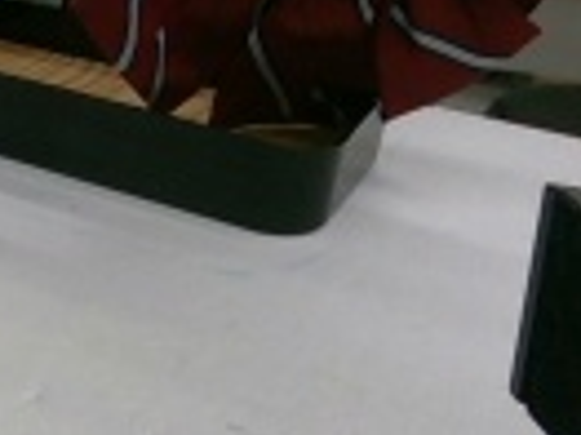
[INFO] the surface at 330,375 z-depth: 243 millimeters
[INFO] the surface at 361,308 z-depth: 276 millimeters
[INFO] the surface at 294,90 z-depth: 344 millimeters
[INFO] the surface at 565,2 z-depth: 1870 millimeters
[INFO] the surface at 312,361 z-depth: 247 millimeters
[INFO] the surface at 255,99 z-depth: 344 millimeters
